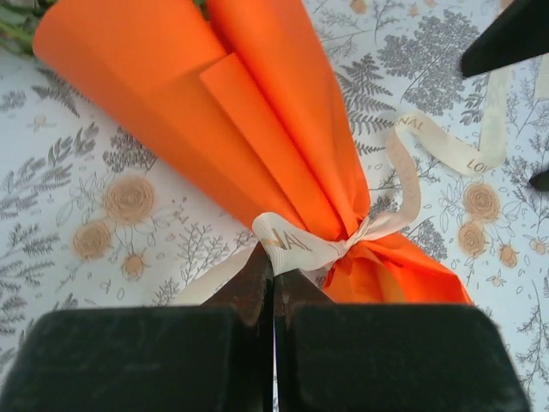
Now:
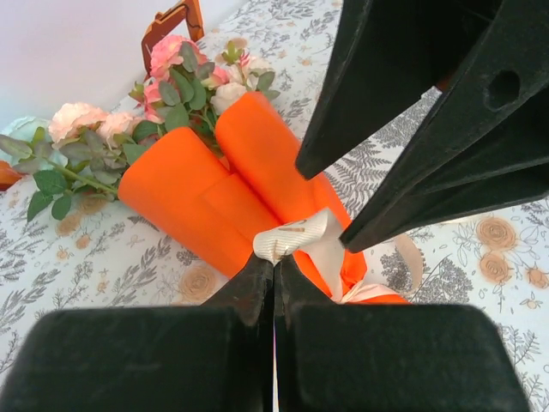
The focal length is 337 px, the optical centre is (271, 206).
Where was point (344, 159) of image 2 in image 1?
[339, 76]
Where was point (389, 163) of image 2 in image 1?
[390, 95]
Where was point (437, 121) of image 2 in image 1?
moved
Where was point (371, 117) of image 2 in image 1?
moved
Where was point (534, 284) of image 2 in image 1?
[504, 262]
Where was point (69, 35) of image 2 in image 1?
out of view
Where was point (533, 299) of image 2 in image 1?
[498, 277]
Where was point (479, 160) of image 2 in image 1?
moved
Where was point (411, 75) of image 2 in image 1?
moved
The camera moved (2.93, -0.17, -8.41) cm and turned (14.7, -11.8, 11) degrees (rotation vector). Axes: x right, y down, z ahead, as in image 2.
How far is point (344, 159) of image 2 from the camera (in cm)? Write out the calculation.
Match in image 1: (339, 76)
Lens distortion: small
Without the rotation = (339, 76) rotated by (-14.7, 11.8, -11) degrees = (390, 147)
Parallax in x = 390 - 344 = 46 px
Pixels from centre = 390 - 271 = 119 px
Depth = (focal length * move right - pixels from centre * move ahead) / parallax = (337 * 2.93 - 119 * (-8.41)) / 46 = (987.41 - (-1000.79)) / 46 = 1988.2 / 46 = 43.2 cm
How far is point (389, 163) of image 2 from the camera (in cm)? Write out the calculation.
Match in image 1: (390, 95)
Lens distortion: small
Without the rotation = (390, 95) rotated by (-14.7, 11.8, -11) degrees = (448, 152)
Parallax in x = 448 - 389 = 59 px
Pixels from centre = 448 - 271 = 177 px
Depth = (focal length * move right - pixels from centre * move ahead) / parallax = (337 * 2.93 - 177 * (-8.41)) / 59 = (987.41 - (-1488.57)) / 59 = 2475.98 / 59 = 42.0 cm
